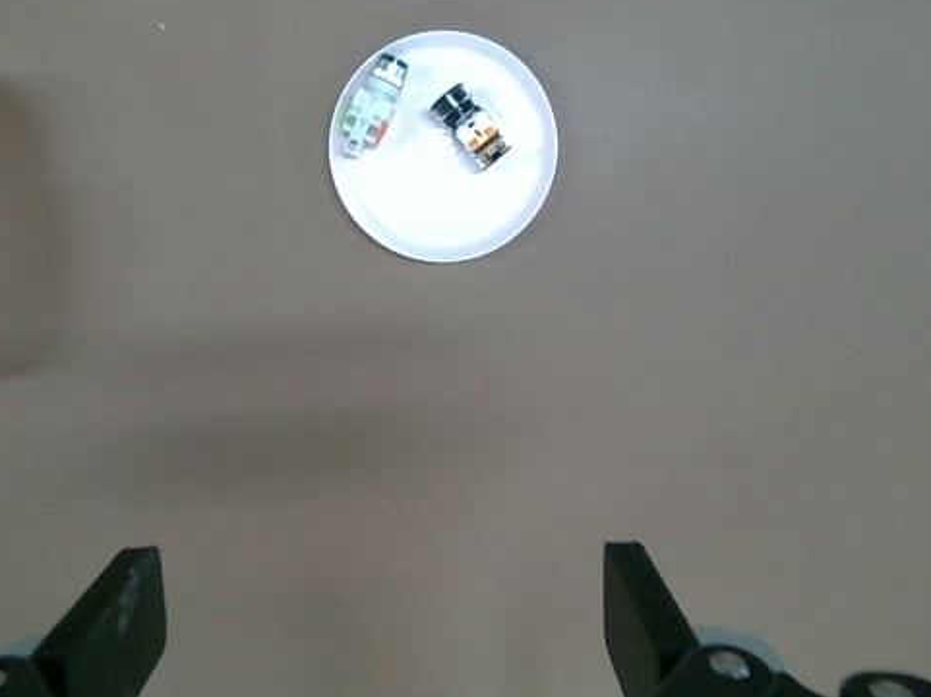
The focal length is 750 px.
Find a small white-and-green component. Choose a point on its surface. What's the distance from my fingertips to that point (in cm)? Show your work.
Where the fingertips would meet: at (382, 558), depth ≈ 16.4 cm
Small white-and-green component: at (364, 122), depth ≈ 59.0 cm
Forward = object depth − fingertip depth = 59.0 − 16.4 = 42.6 cm
Right of the fingertips ≈ -4.2 cm
Down from the fingertips ≈ -18.8 cm
Distance = √(forward² + right² + down²) = √(42.6² + (-4.2)² + (-18.8)²) = 46.8 cm
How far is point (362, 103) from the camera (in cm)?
58.9
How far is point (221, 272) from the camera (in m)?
0.640
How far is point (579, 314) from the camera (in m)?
0.638
